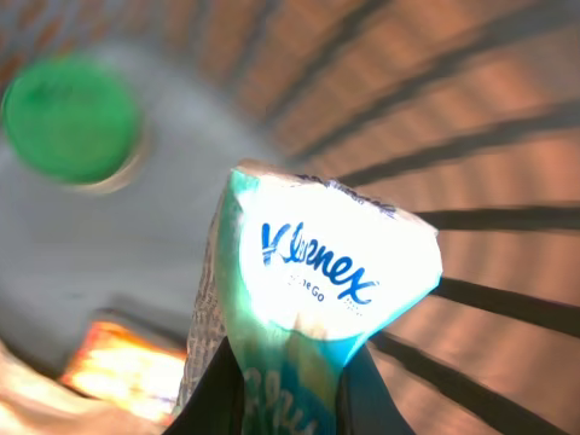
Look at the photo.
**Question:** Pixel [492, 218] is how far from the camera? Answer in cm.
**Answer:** Around 16.4 centimetres.

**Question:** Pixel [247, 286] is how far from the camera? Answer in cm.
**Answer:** Around 6.8 centimetres.

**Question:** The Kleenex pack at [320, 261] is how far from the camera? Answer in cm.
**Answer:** Around 6.9 centimetres.

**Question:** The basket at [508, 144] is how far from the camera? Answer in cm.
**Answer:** Around 14.6 centimetres.

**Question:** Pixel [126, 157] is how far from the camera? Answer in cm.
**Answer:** Around 22.6 centimetres.

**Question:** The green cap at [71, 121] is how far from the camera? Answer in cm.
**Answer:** Around 21.2 centimetres.

